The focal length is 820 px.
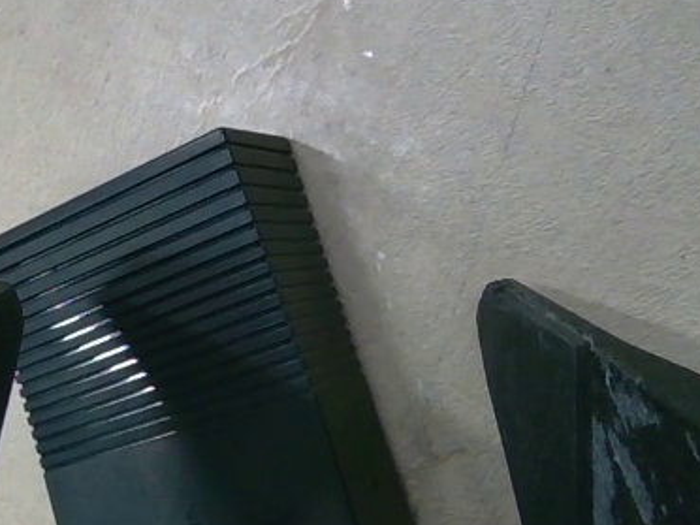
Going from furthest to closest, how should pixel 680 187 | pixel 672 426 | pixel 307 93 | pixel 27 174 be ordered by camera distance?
pixel 27 174 → pixel 307 93 → pixel 680 187 → pixel 672 426

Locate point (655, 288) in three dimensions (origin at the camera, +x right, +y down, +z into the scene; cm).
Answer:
(5.2, 0.4, 14.8)

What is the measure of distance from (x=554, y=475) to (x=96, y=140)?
127 millimetres

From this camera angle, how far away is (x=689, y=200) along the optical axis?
0.146 meters

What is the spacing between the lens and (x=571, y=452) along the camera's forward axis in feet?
0.365

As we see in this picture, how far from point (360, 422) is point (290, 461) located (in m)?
0.017

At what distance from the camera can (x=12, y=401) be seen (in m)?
0.200

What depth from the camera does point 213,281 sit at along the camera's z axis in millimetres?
149

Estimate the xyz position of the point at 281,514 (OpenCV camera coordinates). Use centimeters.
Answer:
(-1.2, 4.4, 14.6)

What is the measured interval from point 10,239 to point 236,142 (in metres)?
0.055

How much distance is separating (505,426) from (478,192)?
4.4 centimetres

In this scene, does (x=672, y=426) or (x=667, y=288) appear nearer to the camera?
(x=672, y=426)

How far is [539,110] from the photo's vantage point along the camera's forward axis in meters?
0.154

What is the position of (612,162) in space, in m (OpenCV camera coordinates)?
(0.046, -0.018, 0.150)

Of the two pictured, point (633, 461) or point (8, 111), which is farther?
point (8, 111)

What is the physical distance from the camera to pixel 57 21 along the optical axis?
0.193m

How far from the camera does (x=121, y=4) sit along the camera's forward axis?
18.6cm

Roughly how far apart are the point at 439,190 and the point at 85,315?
0.074m

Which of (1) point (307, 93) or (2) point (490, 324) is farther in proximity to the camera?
(1) point (307, 93)

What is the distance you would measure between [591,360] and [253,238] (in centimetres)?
6.2

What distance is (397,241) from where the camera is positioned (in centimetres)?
16.4

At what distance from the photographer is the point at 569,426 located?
112 millimetres

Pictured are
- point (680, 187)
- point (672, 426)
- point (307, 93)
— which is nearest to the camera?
point (672, 426)
